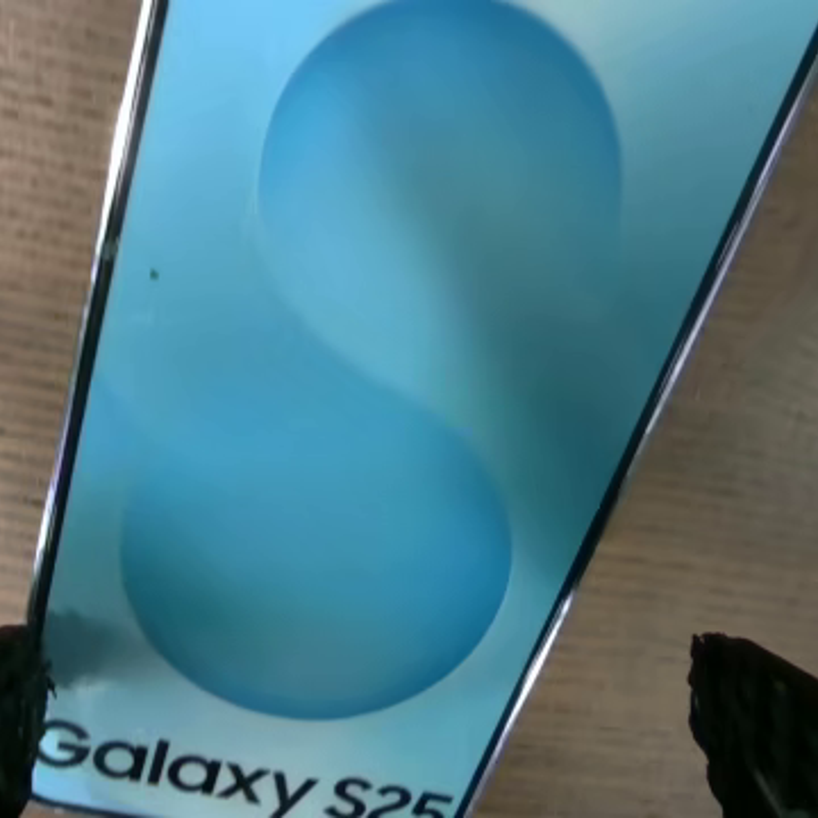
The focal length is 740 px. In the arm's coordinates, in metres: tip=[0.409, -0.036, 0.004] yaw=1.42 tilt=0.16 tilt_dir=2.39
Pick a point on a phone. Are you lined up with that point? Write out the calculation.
Phone: pixel (430, 196)
Spot straight below the gripper: (371, 635)
Offset right in the image: about 0.006 m
Offset up in the image: about 0.060 m
Image right, in the arm's axes = (cos(yaw), sin(yaw)) = (cos(1.42), sin(1.42)) = (0.150, 0.989)
Image up, in the arm's axes = (-sin(yaw), cos(yaw)) = (-0.989, 0.150)
Move = offset right * image right + offset up * image up = 0.006 * (0.150, 0.989) + 0.060 * (-0.989, 0.150) = (-0.058, 0.015) m
New position = tip + move = (0.409, -0.036) + (-0.058, 0.015) = (0.351, -0.021) m
Distance to move = sqrt((-0.058)^2 + 0.015^2) = 0.060 m
Lined up (within 0.02 m)? 0.060 >= 0.02, so no
